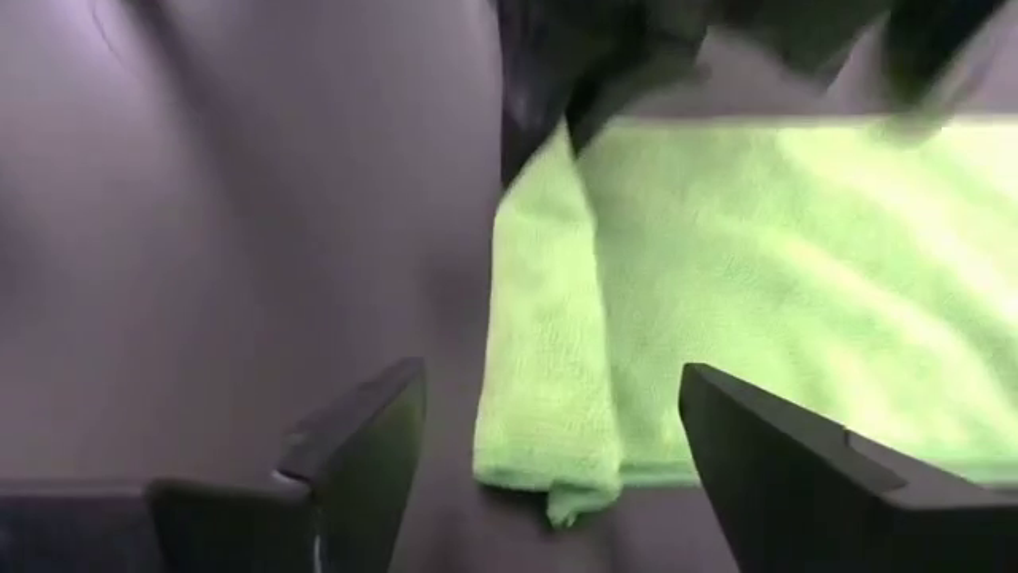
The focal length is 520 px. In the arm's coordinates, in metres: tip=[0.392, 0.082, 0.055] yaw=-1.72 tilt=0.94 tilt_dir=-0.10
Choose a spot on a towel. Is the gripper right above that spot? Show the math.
Towel: pixel (547, 462)
Where the gripper would land: (557, 448)
Error right in the image ~ -0.004 m
Error up in the image ~ -0.004 m
Image right, in the arm's axes = (cos(yaw), sin(yaw)) = (cos(-1.72), sin(-1.72)) = (-0.149, -0.989)
Image up, in the arm's axes = (-sin(yaw), cos(yaw)) = (0.989, -0.149)
Move = error right * image right + error up * image up = -0.004 * (-0.149, -0.989) + (-0.004) * (0.989, -0.149) = (-0.003, 0.005) m
Target = tip + move = (0.392, 0.082) + (-0.003, 0.005) = (0.389, 0.087) m
Distance to move = sqrt((-0.003)**2 + 0.005**2) = 0.006 m
Lined up (within 0.02 m)? 0.006 < 0.02, so yes
